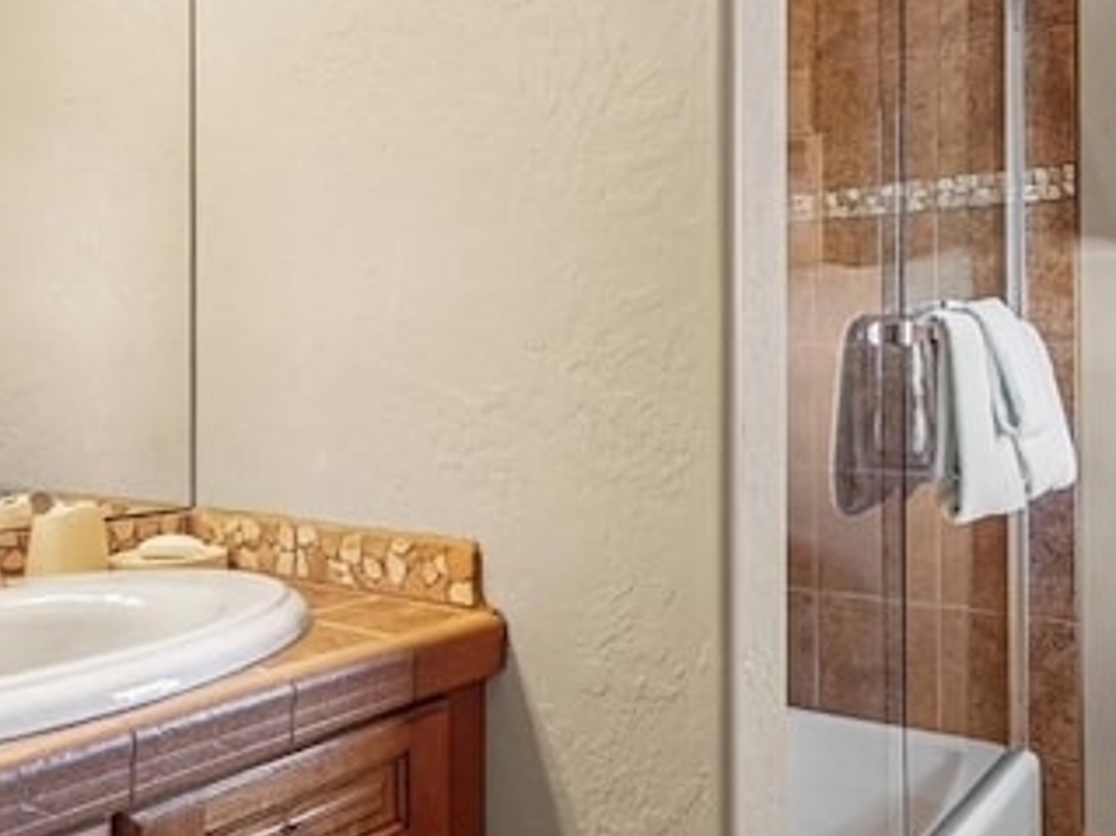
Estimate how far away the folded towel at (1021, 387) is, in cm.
195.6
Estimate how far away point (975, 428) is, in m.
1.81
